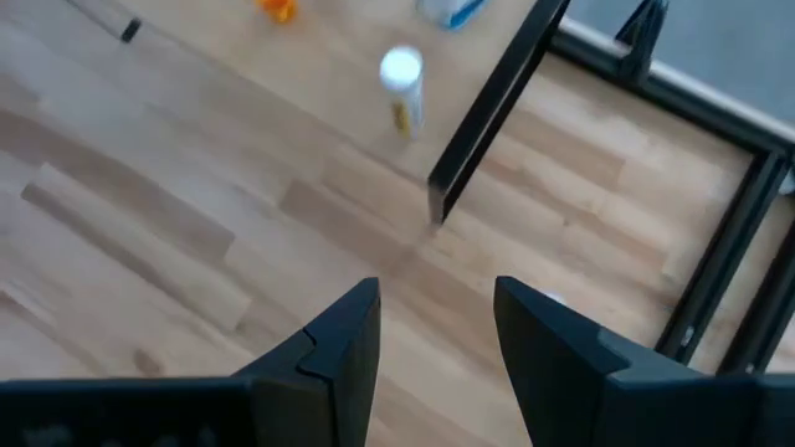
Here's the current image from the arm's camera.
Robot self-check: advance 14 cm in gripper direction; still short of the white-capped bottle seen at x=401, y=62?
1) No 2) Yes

1)

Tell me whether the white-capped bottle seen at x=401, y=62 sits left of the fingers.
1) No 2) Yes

2)

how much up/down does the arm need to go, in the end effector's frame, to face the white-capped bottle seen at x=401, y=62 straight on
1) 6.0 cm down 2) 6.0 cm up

2)

